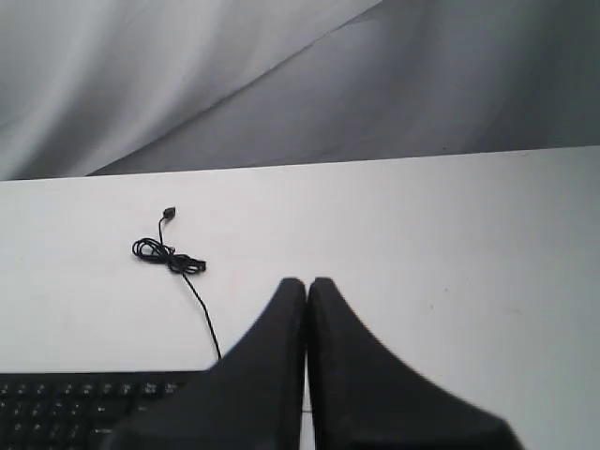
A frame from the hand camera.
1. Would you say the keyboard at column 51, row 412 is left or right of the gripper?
left
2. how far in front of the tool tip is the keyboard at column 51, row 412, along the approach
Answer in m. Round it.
approx. 0.22 m
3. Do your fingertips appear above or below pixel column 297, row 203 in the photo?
below
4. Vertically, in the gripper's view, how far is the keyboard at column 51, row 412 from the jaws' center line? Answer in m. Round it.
0.24 m down
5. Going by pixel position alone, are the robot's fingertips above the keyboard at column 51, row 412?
yes
